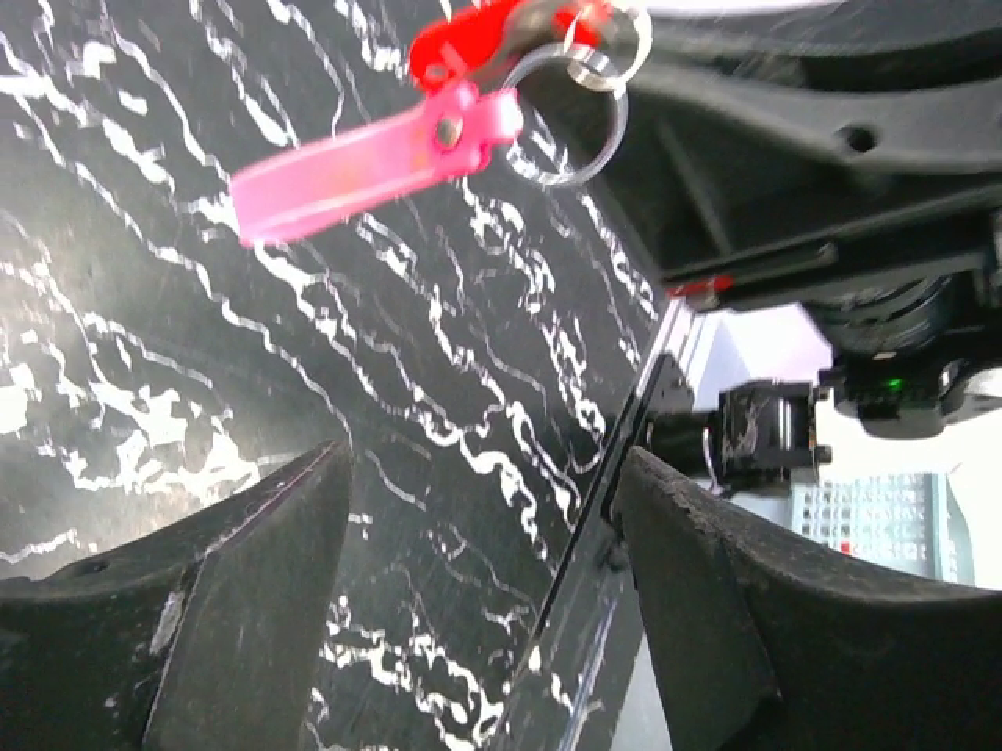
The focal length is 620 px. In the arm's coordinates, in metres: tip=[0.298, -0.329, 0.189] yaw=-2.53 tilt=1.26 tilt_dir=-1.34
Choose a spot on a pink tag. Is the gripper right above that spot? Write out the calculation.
Pink tag: at (307, 188)
Where the gripper would land: (180, 478)
Gap right in the image: about -0.039 m (as if seen from straight overhead; perspective puts the point's pixel right of the landing spot)
Gap up in the image: about 0.064 m
Image right, in the arm's axes = (cos(yaw), sin(yaw)) = (cos(-2.53), sin(-2.53)) = (-0.819, -0.574)
Image up, in the arm's axes = (-sin(yaw), cos(yaw)) = (0.574, -0.819)
Move = gap right * image right + gap up * image up = -0.039 * (-0.819, -0.574) + 0.064 * (0.574, -0.819) = (0.069, -0.030) m
Target = tip + move = (0.298, -0.329) + (0.069, -0.030) = (0.367, -0.359) m
Distance to move = sqrt(0.069^2 + (-0.030)^2) = 0.075 m
Lined up (within 0.02 m)? 0.075 >= 0.02, so no
